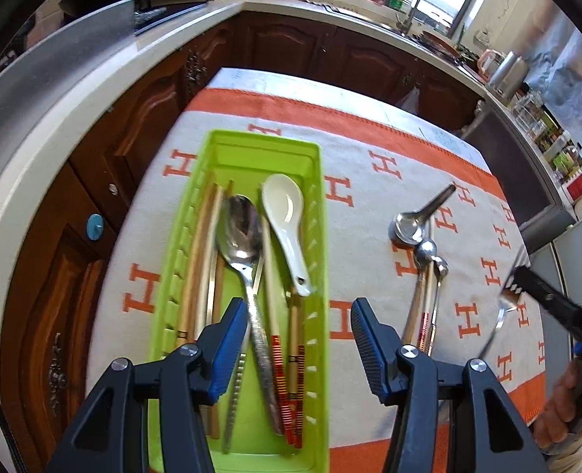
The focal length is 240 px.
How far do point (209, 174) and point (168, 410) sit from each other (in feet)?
0.749

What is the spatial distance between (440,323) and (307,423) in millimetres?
180

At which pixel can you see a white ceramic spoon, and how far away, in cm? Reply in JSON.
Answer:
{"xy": [283, 208], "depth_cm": 22.8}

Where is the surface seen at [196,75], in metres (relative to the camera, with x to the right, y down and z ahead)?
(-0.236, -0.404, 0.480)

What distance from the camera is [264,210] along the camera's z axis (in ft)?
0.745

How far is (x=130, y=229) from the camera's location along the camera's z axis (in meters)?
0.204

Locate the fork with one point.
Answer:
(502, 315)

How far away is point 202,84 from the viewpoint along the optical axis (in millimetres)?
524

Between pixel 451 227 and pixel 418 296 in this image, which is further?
pixel 451 227

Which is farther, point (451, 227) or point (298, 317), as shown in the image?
point (451, 227)

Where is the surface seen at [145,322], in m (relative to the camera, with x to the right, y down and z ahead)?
(-0.123, 0.071, 0.169)

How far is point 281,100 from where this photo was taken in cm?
35.2

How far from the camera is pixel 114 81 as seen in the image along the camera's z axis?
19.6cm

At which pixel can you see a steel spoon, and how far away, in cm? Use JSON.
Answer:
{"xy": [238, 231], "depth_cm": 20.2}

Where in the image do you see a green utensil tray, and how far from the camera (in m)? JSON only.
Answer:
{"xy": [320, 227], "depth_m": 0.199}

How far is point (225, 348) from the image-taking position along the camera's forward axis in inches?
3.23

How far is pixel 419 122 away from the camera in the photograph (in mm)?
449

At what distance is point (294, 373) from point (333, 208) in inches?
6.82

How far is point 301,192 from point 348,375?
187mm

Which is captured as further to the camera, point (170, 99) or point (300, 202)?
point (170, 99)

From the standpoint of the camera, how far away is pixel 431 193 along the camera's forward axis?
1.054 ft
